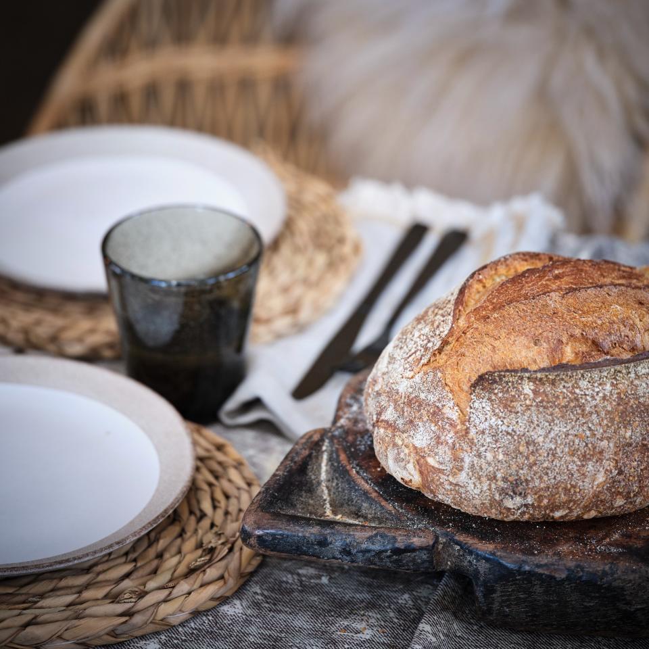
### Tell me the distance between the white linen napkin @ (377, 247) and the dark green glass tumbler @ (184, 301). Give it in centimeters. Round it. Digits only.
23

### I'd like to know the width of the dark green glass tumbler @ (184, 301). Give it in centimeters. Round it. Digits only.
7

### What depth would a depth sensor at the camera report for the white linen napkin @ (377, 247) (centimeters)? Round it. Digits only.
82

